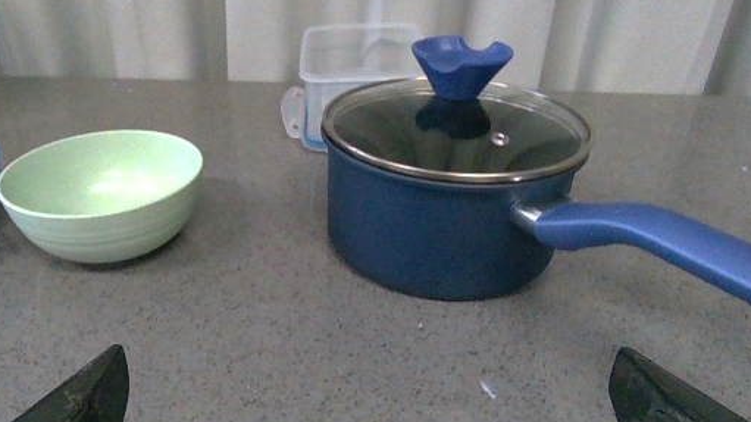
[request] If a plan requires the long blue handle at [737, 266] to be right of the gripper in the camera view, is that requirement met?
[reply] yes
[request] To tow the long blue handle further from the centre of the photo, which side of it should the rope be tied to, left or right?
[reply] right
